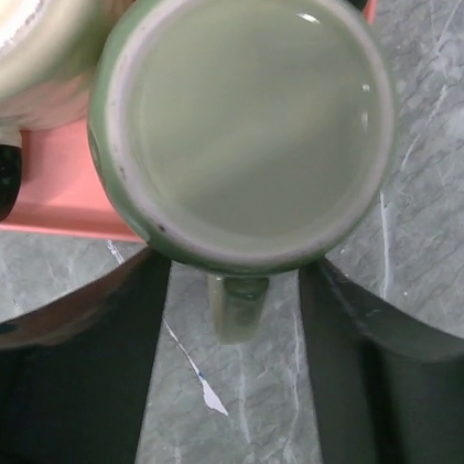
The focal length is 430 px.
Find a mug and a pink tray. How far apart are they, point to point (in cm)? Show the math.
Mug: pixel (243, 116), depth ≈ 10.4 cm
Pink tray: pixel (64, 200), depth ≈ 18.3 cm
Gap in the image plane ≈ 8.0 cm
Depth gap = 18.3 - 10.4 = 7.9 cm
Distance = sqrt(gap in the image plane^2 + depth gap^2) = sqrt(8.0^2 + 7.9^2) = 11.2 cm
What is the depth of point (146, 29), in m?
0.096
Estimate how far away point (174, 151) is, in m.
0.101
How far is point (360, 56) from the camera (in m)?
0.107
